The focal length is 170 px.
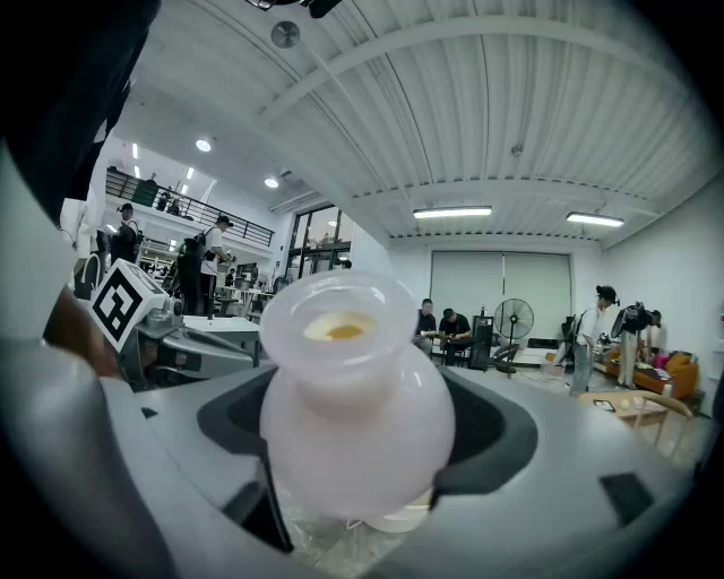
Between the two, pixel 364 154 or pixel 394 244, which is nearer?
pixel 364 154

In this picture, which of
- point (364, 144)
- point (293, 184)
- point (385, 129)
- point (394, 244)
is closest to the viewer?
point (385, 129)

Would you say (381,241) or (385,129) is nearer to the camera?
(385,129)

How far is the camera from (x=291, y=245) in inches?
283.01

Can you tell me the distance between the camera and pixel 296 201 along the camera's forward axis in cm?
664.7

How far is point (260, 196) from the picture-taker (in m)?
6.527

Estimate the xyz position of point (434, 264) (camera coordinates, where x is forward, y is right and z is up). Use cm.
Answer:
(407.5, 180.4, 56.5)

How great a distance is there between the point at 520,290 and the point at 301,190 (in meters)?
7.863

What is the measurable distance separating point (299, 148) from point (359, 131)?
0.790 meters

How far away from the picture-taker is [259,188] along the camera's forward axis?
19.635 ft

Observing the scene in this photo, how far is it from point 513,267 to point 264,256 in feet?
29.866

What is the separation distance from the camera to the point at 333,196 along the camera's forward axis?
2.511m

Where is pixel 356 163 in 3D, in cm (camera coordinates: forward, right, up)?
(201.1, -8.1, 166.0)

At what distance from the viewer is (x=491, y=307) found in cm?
327.2

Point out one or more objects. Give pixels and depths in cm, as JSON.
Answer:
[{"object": "container", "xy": [355, 396], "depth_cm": 5.4}]

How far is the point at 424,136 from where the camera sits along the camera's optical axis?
1.418 meters

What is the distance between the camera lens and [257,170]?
4.877m

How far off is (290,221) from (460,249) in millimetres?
6885
